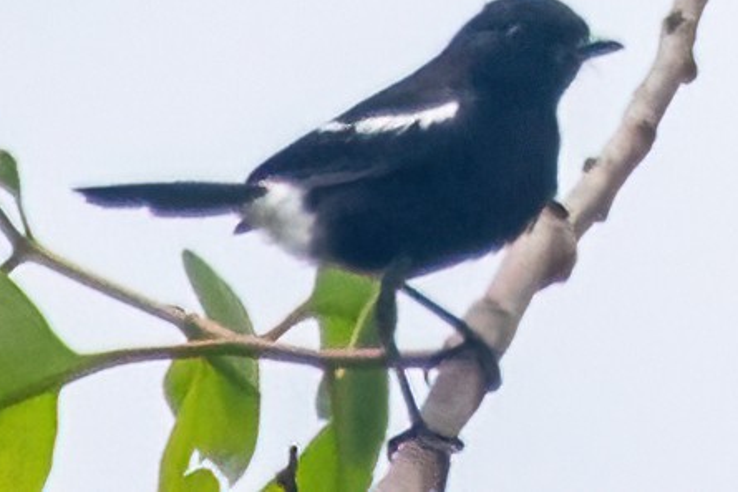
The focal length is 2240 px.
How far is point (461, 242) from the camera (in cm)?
50.5
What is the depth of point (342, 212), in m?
0.52
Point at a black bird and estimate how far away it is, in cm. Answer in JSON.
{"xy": [418, 163], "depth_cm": 51.7}
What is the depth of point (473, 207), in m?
0.51
